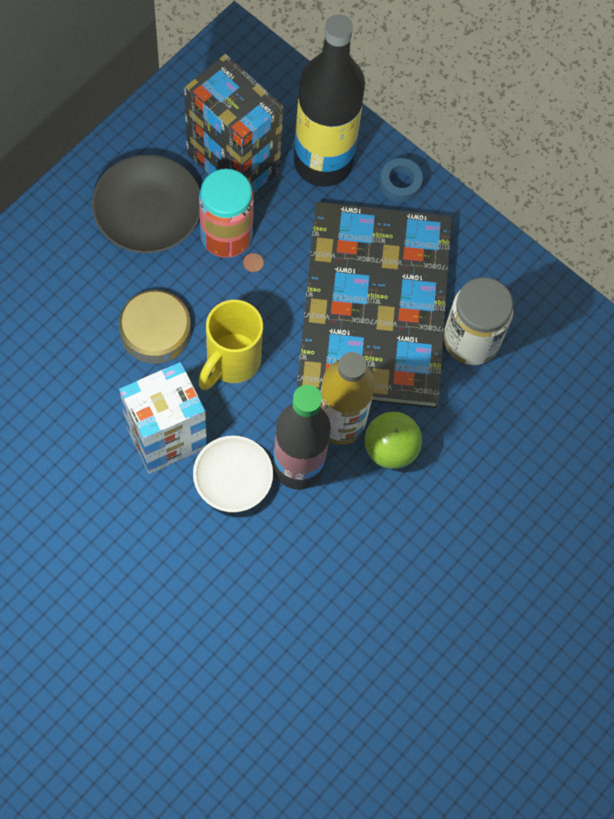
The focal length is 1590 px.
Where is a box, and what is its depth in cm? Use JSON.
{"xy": [164, 417], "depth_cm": 175.1}
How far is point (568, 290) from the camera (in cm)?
197.2
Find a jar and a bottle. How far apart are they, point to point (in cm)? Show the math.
Jar: pixel (478, 321), depth ≈ 182.8 cm
Bottle: pixel (301, 440), depth ≈ 172.2 cm
Gap in the image plane ≈ 24.4 cm
Depth gap = 182.8 − 172.2 = 10.6 cm
Straight-line distance = √(gap in the image plane² + depth gap²) = √(24.4² + 10.6²) = 26.6 cm
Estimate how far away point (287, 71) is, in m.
2.06
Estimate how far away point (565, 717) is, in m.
1.79
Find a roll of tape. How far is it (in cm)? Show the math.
Pixel: (400, 168)
Opposite edges: (401, 158), (401, 201)
Apparent size = 201 − 158 = 43 px
Real size ≈ 5.6 cm
Depth = focal length × real size ÷ apparent size = 1590 × 5.6 ÷ 43 = 207.1 cm
